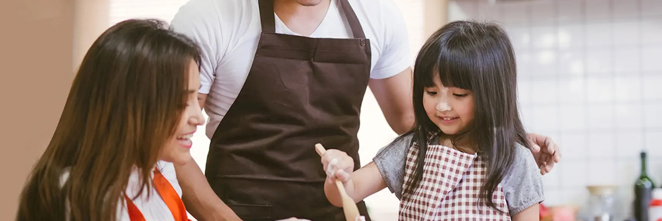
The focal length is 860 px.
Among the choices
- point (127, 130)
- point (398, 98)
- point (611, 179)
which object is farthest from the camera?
point (611, 179)

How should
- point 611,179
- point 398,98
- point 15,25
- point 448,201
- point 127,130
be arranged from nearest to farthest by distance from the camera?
point 127,130 → point 448,201 → point 398,98 → point 611,179 → point 15,25

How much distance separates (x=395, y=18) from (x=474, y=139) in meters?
0.43

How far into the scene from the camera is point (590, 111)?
3307mm

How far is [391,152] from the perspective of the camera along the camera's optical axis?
1.58m

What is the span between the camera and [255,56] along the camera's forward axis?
1669mm

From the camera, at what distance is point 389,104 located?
1904 millimetres

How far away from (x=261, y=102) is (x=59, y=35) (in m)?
2.53

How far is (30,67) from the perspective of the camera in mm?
3824

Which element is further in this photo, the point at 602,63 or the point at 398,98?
the point at 602,63

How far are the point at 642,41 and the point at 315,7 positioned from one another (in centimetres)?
194

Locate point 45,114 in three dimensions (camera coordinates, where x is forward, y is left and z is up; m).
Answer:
(3.78, 1.25, -0.02)

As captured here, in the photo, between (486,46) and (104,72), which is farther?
(486,46)

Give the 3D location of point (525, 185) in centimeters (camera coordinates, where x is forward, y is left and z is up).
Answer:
(147, -33, -13)

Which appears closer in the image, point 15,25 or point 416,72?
point 416,72

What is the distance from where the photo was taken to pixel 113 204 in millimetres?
1184

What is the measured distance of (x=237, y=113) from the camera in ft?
5.61

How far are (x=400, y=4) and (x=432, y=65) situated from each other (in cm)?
202

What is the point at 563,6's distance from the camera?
3349mm

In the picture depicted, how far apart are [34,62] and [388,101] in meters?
2.43

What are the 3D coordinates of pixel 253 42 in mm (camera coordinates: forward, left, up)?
(1681, 152, 133)

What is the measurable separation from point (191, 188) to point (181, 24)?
31 centimetres

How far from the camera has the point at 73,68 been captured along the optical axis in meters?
4.00
